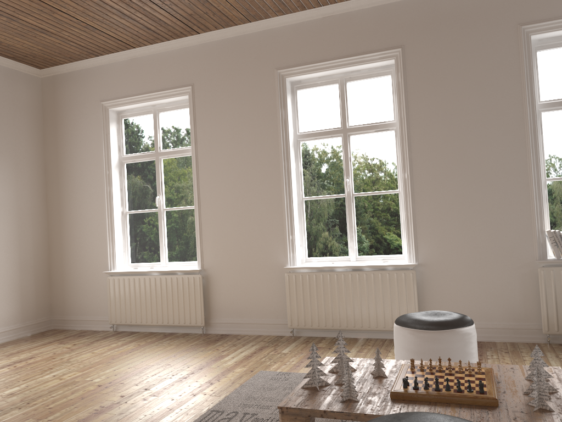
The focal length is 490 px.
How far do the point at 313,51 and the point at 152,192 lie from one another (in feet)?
7.84

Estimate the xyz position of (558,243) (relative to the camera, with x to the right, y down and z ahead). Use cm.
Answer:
(222, 26, 389)

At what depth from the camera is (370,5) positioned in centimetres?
446

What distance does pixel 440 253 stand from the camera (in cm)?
423

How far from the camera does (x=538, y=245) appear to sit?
396 centimetres

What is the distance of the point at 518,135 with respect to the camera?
4024 millimetres

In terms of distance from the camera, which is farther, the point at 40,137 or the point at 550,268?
the point at 40,137

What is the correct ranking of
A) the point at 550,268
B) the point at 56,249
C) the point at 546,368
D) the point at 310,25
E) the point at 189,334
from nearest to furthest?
the point at 546,368
the point at 550,268
the point at 310,25
the point at 189,334
the point at 56,249

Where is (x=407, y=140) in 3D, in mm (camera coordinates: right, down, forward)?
(1126, -628, 4332)

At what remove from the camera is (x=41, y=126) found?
5858mm

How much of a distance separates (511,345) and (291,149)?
2.60 meters

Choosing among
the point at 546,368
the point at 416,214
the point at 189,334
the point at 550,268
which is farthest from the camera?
the point at 189,334

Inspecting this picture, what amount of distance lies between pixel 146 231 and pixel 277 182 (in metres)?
1.79

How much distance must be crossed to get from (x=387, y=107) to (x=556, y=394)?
10.2 ft

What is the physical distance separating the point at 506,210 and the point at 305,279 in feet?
6.07

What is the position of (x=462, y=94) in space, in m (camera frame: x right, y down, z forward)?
(1.56, -1.00, 4.18)

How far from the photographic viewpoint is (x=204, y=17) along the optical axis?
15.2 ft

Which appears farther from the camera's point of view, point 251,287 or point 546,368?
point 251,287

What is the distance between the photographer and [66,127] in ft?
18.9

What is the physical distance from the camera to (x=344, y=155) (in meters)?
4.73

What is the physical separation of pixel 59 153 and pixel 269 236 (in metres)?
2.86

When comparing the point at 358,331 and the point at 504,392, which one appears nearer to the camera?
the point at 504,392

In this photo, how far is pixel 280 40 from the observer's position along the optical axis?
479 cm
